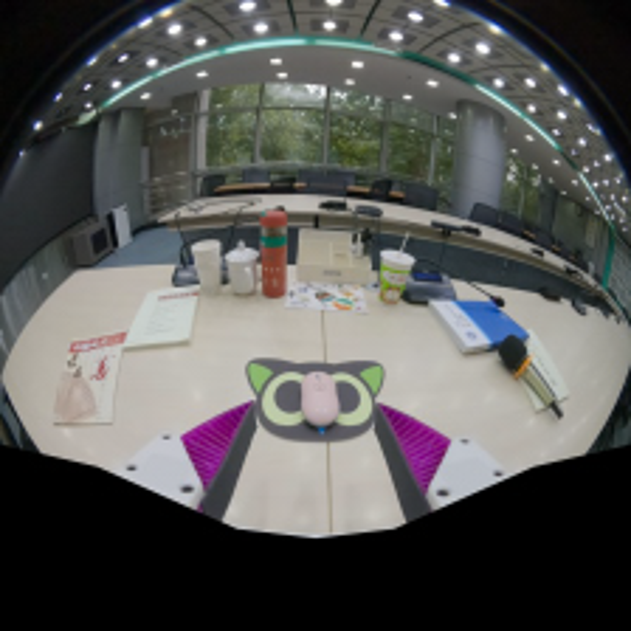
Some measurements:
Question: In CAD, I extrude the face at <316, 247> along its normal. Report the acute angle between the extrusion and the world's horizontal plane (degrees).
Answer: 60

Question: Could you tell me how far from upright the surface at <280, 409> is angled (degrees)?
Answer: 89

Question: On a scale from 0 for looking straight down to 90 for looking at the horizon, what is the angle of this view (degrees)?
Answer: 55

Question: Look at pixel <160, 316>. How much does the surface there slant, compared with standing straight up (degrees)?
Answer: 90

